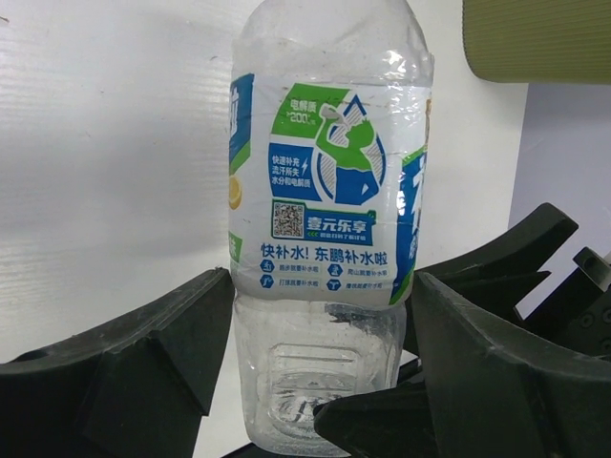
**Question:** Please report the distance between the lens and point (526, 339). [mm] Answer in JSON.
**Answer:** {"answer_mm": 83}

**Question:** I want the depth gap: how far behind point (100, 43) is point (556, 57)? [mm] Answer in JSON.
**Answer:** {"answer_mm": 155}

**Question:** Please report the distance between the lens and point (577, 239). [mm] Answer in JSON.
**Answer:** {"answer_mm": 601}

**Question:** How far off is point (178, 408) from whoever took this picture? [mm] Answer in JSON.
**Answer:** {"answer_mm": 105}

**Question:** Quick one: depth of point (487, 171)? [mm] Answer in JSON.
**Answer:** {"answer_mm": 534}

**Question:** How far back from the lens is point (156, 359)? [mm] Answer in JSON.
**Answer:** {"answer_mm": 93}

**Question:** In the actual world, point (178, 408) is how far from point (100, 43)? [mm] Answer in JSON.
**Answer:** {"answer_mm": 206}

